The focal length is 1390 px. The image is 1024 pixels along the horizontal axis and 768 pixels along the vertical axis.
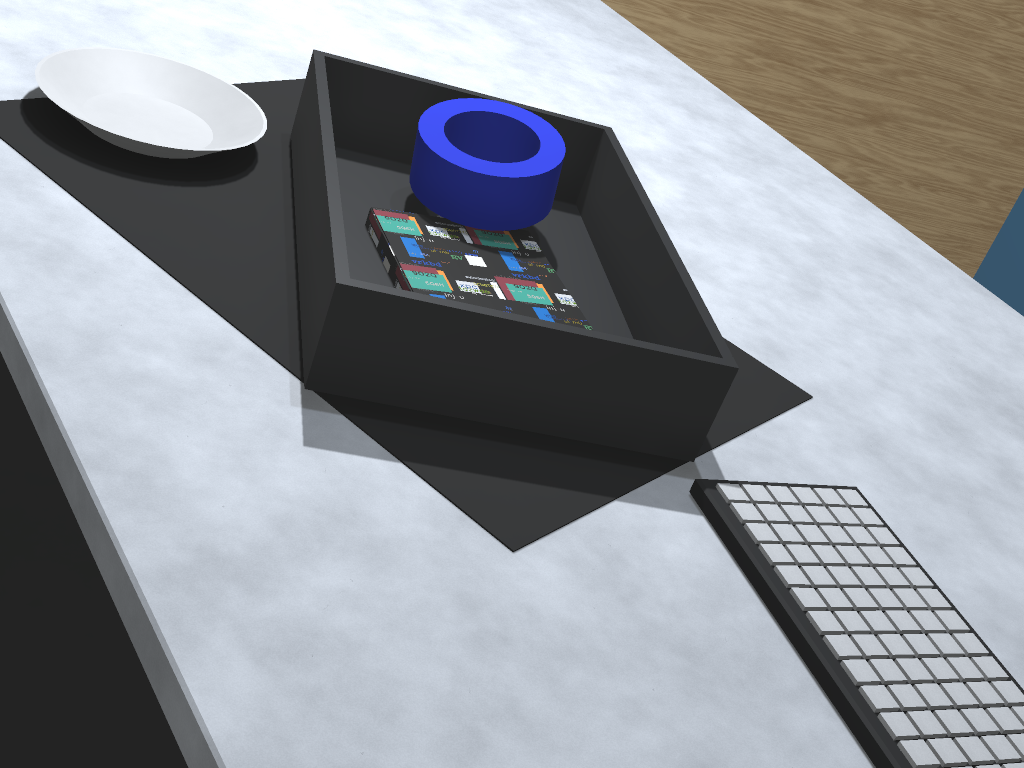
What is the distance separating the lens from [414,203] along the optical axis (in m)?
1.10

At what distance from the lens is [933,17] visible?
3.69 meters

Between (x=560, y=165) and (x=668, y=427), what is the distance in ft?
0.88

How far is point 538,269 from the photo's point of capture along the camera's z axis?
1.03 m

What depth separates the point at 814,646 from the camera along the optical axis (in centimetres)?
75.8

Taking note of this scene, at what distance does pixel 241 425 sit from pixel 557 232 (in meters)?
0.43

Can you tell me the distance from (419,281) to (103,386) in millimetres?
257

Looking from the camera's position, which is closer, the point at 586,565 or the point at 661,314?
the point at 586,565

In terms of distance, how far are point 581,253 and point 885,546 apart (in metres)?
0.37

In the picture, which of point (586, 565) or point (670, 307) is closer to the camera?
point (586, 565)

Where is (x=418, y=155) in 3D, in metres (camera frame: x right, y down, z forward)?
(-0.071, -0.174, 1.057)

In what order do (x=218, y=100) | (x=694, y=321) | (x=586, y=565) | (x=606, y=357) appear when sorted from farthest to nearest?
1. (x=218, y=100)
2. (x=694, y=321)
3. (x=606, y=357)
4. (x=586, y=565)

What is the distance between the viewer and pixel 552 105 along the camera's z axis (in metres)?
1.42

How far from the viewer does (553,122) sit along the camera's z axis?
116.3 cm

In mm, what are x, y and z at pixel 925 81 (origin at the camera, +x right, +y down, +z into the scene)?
(1132, -828, 3792)

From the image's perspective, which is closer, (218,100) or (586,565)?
(586,565)

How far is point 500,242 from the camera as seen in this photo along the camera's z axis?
1.05 metres

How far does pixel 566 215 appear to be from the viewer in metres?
1.18

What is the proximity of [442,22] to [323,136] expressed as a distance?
62.1cm

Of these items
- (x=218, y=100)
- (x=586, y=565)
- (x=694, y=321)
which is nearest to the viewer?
(x=586, y=565)

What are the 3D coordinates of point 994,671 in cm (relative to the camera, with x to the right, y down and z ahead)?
(27.5, 16.4, 78.8)

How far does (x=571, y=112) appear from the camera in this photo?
142.5cm

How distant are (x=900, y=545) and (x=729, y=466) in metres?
0.12
